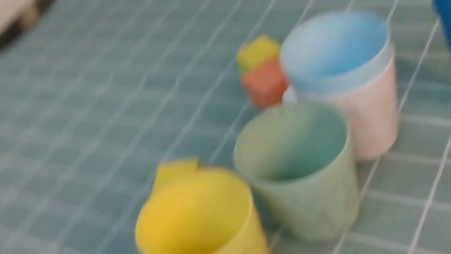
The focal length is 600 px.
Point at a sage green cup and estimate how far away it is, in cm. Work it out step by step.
Position in the image: (292, 151)
Edge pixels: (285, 105), (307, 240)
Apparent size = sqrt((307 - 285)^2 + (240 - 105)^2) = 137 px
True size ≈ 9.8 cm
Depth = focal length * true size / apparent size = 600 * 9.8 / 137 = 42.9 cm
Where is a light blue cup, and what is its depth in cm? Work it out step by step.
Position in the image: (336, 52)
Edge pixels: (285, 69), (388, 34)
Apparent size = sqrt((388 - 285)^2 + (69 - 34)^2) = 109 px
True size ≈ 7.5 cm
Depth = focal length * true size / apparent size = 600 * 7.5 / 109 = 41.3 cm
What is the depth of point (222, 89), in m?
0.59
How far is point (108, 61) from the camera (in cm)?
70.4
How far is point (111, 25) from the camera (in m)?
0.76
